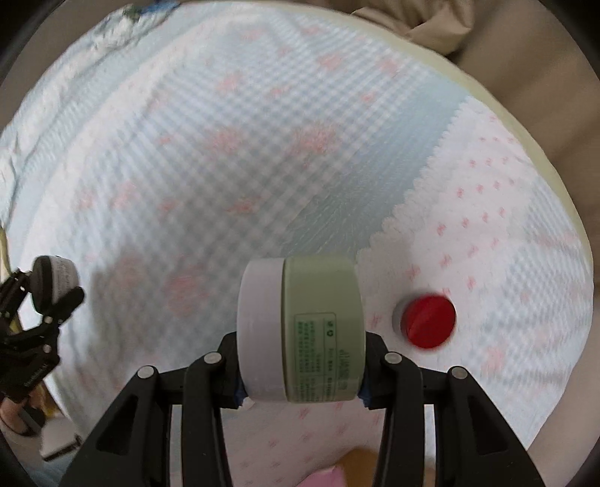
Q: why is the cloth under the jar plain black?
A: it isn't plain black, it's a pale blue and white cloth with checks and pink flowers.
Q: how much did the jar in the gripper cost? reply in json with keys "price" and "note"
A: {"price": null, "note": "can't tell what the jar cost from a photo"}
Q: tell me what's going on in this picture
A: a black gripper is holding a jar above a patterned, patchwork-style cloth, with a small round red-topped item lying nearby and another gripper at the left edge.
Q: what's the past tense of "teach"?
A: the past tense of "teach" is "taught".
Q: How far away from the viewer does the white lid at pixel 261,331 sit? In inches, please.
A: 3.1
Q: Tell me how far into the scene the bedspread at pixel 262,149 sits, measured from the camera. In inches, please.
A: 9.6
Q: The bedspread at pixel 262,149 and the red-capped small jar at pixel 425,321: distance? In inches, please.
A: 9.9
